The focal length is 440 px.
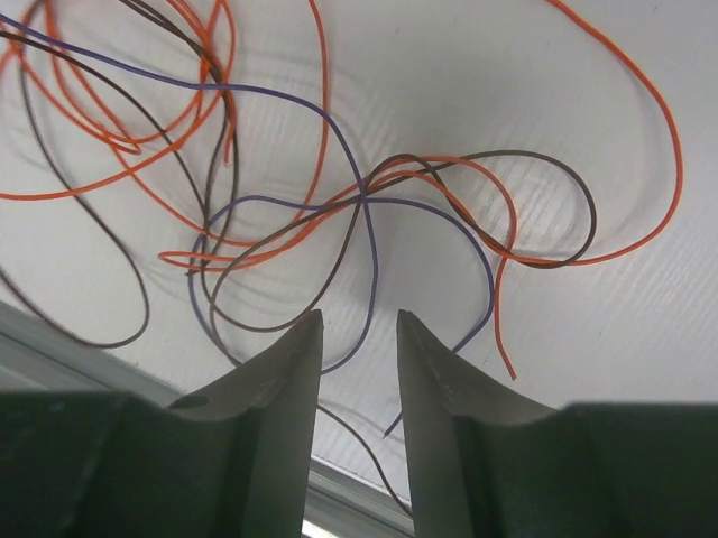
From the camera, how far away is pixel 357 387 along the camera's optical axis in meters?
0.206

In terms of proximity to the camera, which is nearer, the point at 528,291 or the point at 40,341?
the point at 528,291

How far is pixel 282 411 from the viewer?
83mm

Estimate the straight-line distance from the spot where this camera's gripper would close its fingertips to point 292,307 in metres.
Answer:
0.059

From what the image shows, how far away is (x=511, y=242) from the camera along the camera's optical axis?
0.577 feet

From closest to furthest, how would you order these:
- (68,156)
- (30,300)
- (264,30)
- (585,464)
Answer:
(585,464), (264,30), (68,156), (30,300)

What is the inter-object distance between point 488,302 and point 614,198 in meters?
0.062

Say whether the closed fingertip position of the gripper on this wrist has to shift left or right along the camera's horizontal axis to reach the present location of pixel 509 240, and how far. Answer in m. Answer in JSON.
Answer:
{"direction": "right", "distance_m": 0.062}

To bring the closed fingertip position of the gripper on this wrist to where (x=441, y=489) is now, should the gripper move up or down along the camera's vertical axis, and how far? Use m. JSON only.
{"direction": "down", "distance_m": 0.019}

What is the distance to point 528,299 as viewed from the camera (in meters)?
0.181

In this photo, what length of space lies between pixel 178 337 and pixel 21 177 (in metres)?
0.105

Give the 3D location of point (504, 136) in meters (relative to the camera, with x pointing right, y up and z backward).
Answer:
(0.055, 0.053, -0.166)

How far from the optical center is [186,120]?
0.604ft

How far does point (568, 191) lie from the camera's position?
0.168 m

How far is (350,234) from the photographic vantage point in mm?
186

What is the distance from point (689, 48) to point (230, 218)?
184 mm

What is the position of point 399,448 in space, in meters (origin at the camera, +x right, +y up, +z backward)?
(0.019, -0.084, -0.212)

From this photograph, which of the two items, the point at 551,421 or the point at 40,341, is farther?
the point at 40,341

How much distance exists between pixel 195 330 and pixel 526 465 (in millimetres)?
194

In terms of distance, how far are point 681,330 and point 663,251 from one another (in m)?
0.034

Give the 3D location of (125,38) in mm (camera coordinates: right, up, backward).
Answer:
(-97, 98, -179)

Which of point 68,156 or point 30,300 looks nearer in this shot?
point 68,156

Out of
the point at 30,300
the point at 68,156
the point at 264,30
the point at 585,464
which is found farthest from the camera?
the point at 30,300

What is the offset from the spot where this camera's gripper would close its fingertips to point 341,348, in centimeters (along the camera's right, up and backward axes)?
(-0.7, -1.6, -5.2)

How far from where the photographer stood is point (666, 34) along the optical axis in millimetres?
150

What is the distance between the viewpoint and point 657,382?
0.182 m

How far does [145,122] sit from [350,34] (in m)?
0.095
